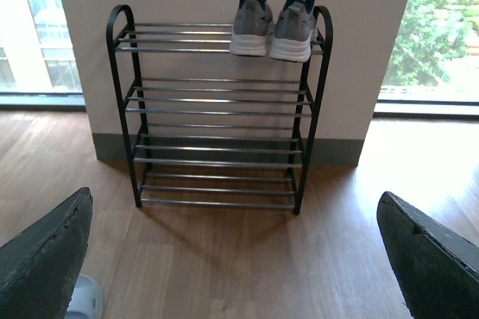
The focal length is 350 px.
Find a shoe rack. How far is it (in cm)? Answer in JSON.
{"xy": [221, 131], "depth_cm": 119.0}
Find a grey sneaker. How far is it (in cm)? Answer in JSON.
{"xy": [254, 24], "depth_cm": 68.2}
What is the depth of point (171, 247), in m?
0.881
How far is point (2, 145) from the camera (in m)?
1.256
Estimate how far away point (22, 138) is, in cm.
129.6
